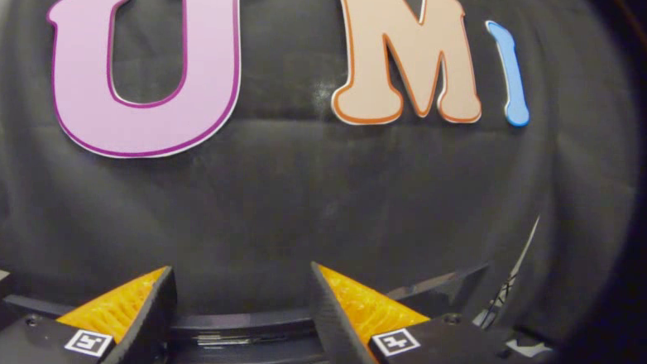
Question: distance from point (36, 148) to point (131, 13)?
Options: 153.4cm | 84.2cm | 46.2cm | 25.3cm
Answer: 25.3cm

Question: What distance is point (36, 148) from the camera at?
Options: 4.3cm | 20.8cm | 2.0cm | 9.5cm
Answer: 20.8cm

Question: Tell me the distance from the viewpoint to point (410, 11).
Options: 140.2cm | 31.8cm | 66.8cm
Answer: 31.8cm

Question: So how far is point (256, 201) from point (342, 43)?
Options: 14.2cm | 43.3cm | 24.8cm | 8.2cm
Answer: 24.8cm

Question: Camera distance of point (113, 192)?
Options: 25.6cm | 52.6cm | 107.8cm
Answer: 25.6cm

Question: Tell me how far into the scene point (298, 197) sits, measured from the camera.
Options: 32.7cm | 51.9cm
Answer: 32.7cm

